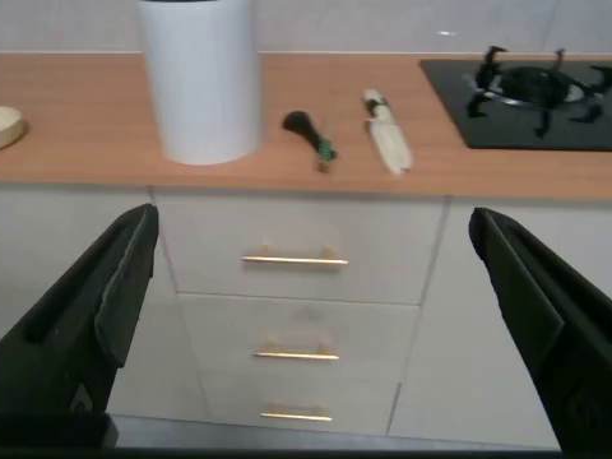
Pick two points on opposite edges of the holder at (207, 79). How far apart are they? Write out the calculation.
Actual span ≈ 13.0 cm
Edges: (150, 84), (259, 76)
Apparent span = √((259 - 150)² + (84 - 76)²) = 109 px
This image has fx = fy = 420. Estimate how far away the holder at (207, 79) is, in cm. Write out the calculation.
Depth = focal length · actual span / apparent span = 420 · 13.0 / 109 = 50.1 cm
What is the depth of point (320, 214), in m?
0.556
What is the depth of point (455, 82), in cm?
76.2
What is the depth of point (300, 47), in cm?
96.1
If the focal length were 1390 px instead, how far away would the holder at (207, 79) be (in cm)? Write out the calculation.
Depth = focal length · actual span / apparent span = 1390 · 13.0 / 109 = 165.8 cm
